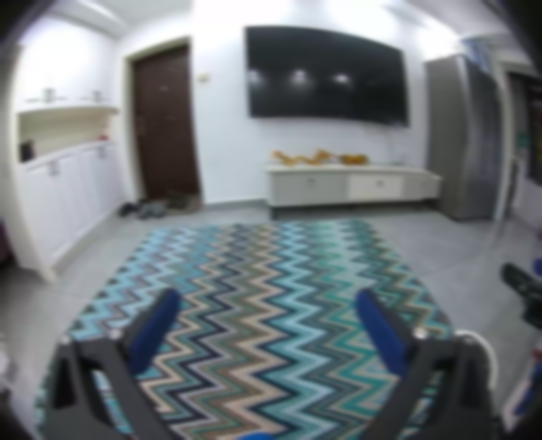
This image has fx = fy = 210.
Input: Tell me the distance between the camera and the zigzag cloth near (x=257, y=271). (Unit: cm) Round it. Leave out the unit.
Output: 37
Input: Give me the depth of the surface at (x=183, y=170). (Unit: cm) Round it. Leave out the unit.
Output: 229
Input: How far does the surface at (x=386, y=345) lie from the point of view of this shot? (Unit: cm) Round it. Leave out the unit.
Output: 7
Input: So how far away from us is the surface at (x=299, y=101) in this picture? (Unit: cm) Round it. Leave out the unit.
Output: 146
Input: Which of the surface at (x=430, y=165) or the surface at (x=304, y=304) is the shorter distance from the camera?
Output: surface at (x=304, y=304)
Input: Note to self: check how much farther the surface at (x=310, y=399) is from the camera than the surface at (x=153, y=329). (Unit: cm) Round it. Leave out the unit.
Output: 9
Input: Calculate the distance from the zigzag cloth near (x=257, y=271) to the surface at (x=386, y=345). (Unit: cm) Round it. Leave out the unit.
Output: 31
